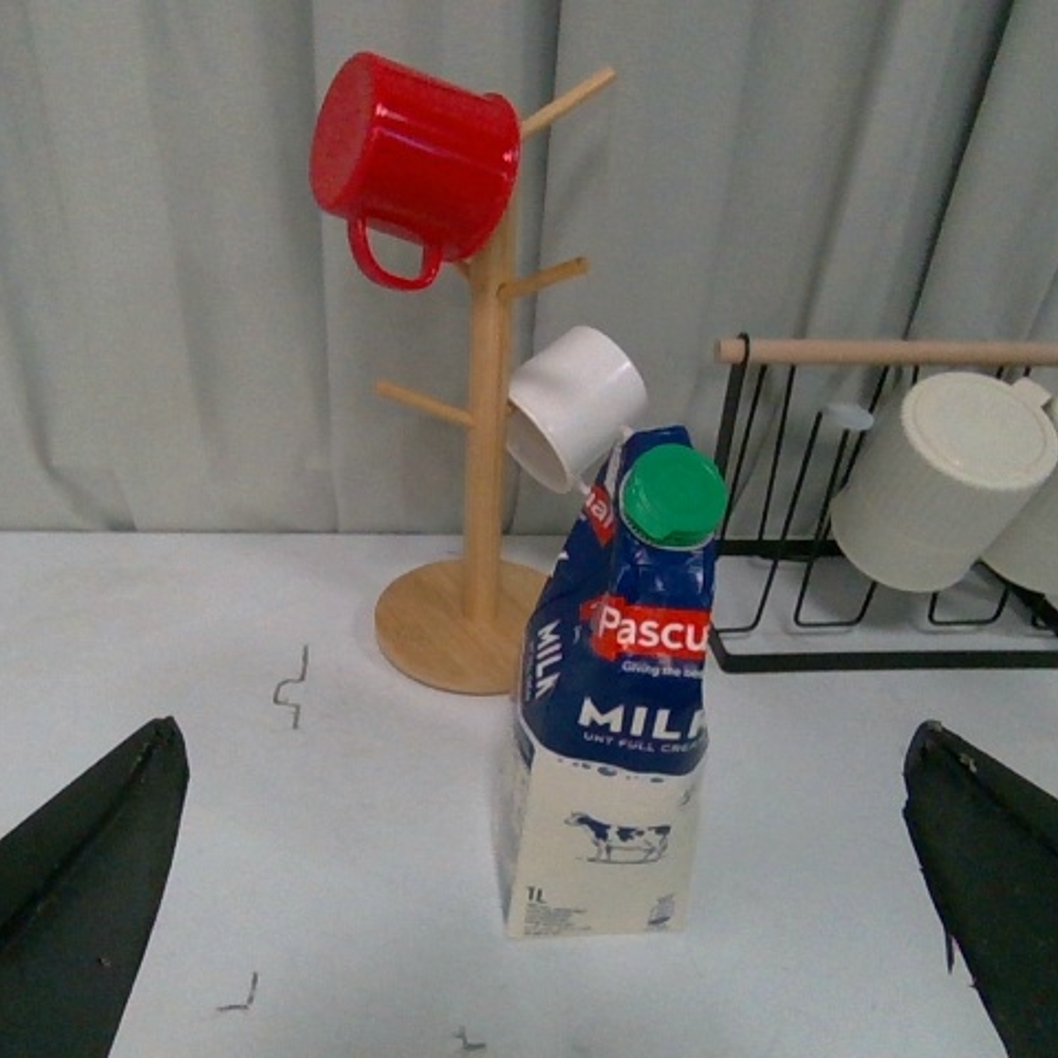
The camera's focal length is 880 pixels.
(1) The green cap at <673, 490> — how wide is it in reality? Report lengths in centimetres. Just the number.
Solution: 3
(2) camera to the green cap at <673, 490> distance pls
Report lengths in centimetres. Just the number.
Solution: 26
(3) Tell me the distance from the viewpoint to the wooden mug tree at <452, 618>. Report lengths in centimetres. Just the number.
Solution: 53
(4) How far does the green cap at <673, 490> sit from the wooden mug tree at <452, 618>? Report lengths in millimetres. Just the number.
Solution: 276
